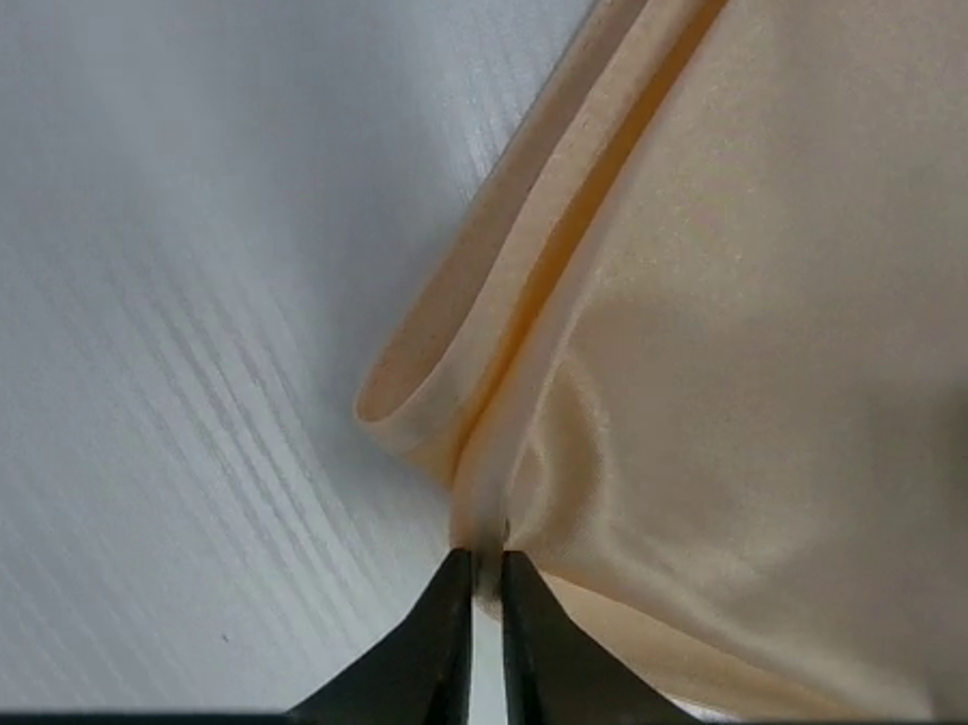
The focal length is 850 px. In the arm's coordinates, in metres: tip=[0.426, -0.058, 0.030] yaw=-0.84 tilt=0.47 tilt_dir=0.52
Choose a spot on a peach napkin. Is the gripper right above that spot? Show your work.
Peach napkin: pixel (846, 336)
Going straight down, the gripper lands at: (480, 552)
Offset right in the image ≈ 0.072 m
Offset up in the image ≈ 0.036 m
Image right, in the arm's axes = (cos(yaw), sin(yaw)) = (cos(-0.84), sin(-0.84)) = (0.667, -0.745)
Image up, in the arm's axes = (-sin(yaw), cos(yaw)) = (0.745, 0.667)
Move = offset right × image right + offset up × image up = 0.072 × (0.667, -0.745) + 0.036 × (0.745, 0.667) = (0.075, -0.030) m
Goal = tip + move = (0.426, -0.058) + (0.075, -0.030) = (0.501, -0.088) m
Length of the move = √(0.075² + (-0.030)²) = 0.081 m
Lined up (within 0.02 m)? 0.081 ≥ 0.02, so no
